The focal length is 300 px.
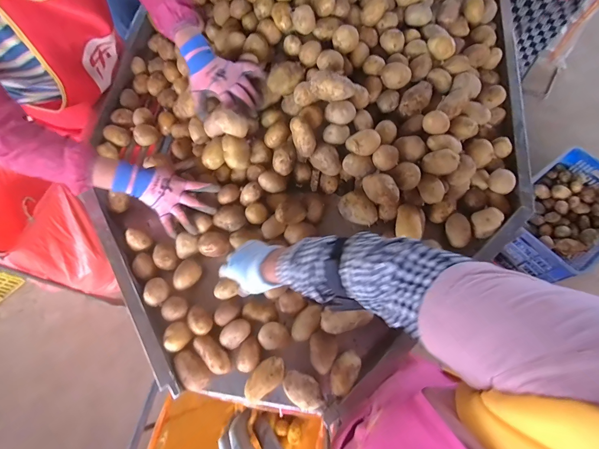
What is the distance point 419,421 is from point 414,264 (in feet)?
0.459

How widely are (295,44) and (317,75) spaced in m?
0.137

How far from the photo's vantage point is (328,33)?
2.214 ft

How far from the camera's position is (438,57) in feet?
2.182

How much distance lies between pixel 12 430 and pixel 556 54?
9.734 ft

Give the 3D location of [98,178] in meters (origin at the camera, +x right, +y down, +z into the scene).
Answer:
(-0.376, -0.086, 0.570)

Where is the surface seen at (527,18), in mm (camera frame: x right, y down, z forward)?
(813, -733, 1085)

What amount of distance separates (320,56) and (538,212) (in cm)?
114.3

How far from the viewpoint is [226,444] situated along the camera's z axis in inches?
16.49

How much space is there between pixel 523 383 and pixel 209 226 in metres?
0.559

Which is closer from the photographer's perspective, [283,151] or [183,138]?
[283,151]

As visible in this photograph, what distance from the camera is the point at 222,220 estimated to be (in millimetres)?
618

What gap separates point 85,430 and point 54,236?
0.866 m

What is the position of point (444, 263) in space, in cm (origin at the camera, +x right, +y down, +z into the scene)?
(14.1, 3.8, 29.6)

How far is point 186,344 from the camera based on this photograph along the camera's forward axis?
0.552 m

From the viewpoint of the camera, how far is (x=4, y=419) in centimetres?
117.4

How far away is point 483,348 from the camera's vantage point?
21.5cm

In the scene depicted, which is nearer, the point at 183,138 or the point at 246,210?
the point at 246,210

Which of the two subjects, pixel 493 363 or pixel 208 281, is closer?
pixel 493 363

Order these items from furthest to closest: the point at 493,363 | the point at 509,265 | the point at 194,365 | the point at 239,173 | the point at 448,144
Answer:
the point at 509,265 → the point at 239,173 → the point at 448,144 → the point at 194,365 → the point at 493,363

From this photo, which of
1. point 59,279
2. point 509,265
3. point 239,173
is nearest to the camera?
point 239,173

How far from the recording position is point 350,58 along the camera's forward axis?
0.691 m

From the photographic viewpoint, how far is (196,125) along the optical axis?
2.186 ft
